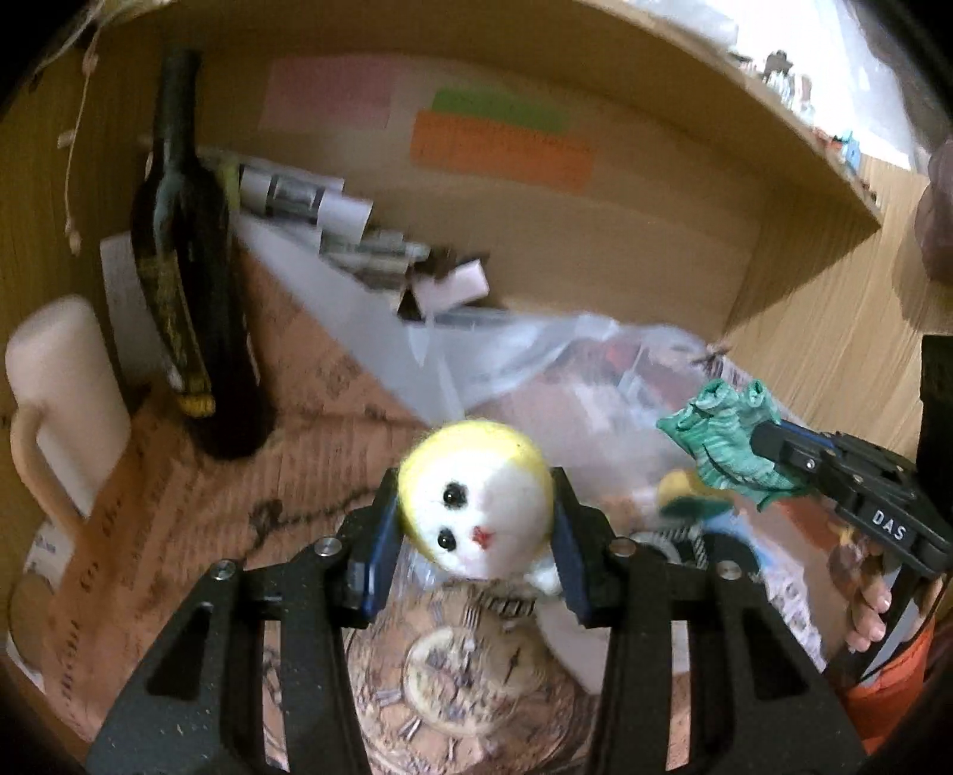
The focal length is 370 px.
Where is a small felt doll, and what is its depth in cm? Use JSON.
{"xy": [473, 498], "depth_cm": 8.3}
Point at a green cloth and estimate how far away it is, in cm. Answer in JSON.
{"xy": [721, 441], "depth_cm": 16.6}
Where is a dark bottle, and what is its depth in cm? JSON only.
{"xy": [184, 268], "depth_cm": 15.5}
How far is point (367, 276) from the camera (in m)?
0.28
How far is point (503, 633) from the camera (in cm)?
16.4
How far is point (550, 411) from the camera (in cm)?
34.2
